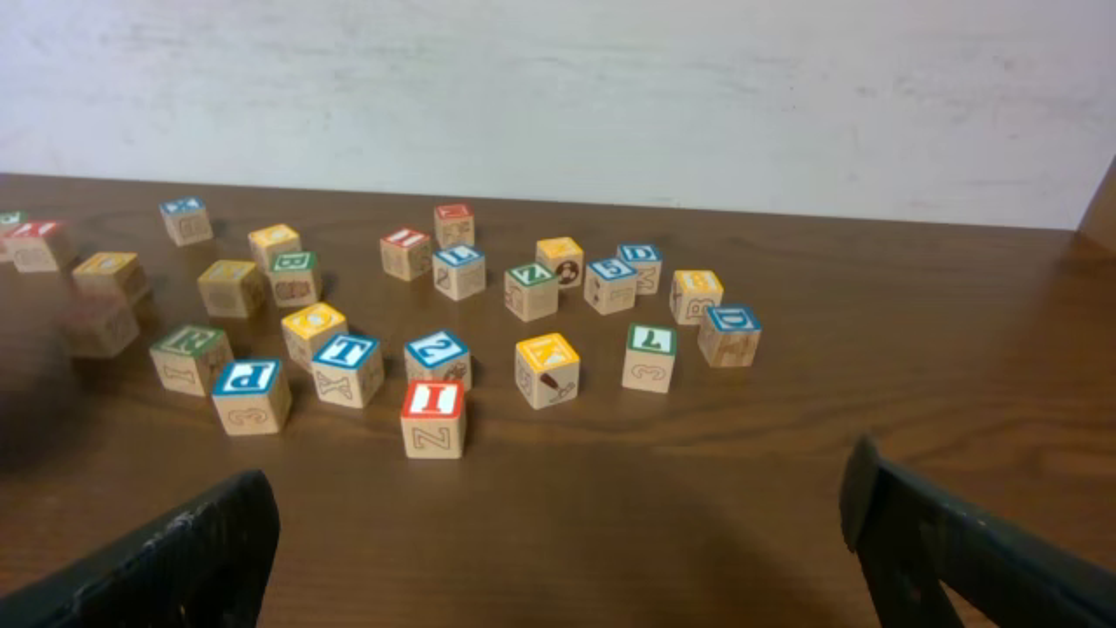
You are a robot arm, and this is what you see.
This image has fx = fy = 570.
### Do you know how wide the cube near (x=548, y=363) is? Give it in cm. Answer in a sentence.
I'd say 4.0cm.

### depth from camera for the cube near (x=548, y=363)
Give it in cm. Tell me briefly.
Close to 32.9cm.

